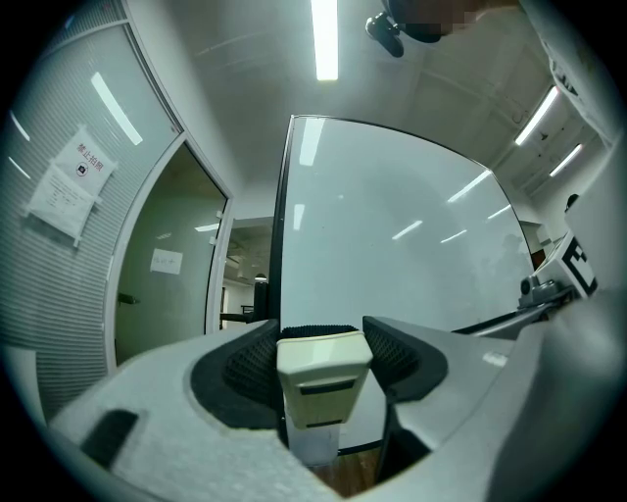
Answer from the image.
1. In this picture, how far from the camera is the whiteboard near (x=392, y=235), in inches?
I'd estimate 10.8 inches.
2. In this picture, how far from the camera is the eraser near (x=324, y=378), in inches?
I'd estimate 2.4 inches.
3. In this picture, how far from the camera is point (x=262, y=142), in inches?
I'd estimate 59.6 inches.
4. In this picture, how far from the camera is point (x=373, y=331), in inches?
I'd estimate 3.0 inches.
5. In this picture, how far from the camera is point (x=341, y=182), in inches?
I'd estimate 12.2 inches.
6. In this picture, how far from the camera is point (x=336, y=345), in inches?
I'd estimate 2.7 inches.
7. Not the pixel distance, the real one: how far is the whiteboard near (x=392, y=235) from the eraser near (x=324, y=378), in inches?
Roughly 10.9 inches in a straight line.
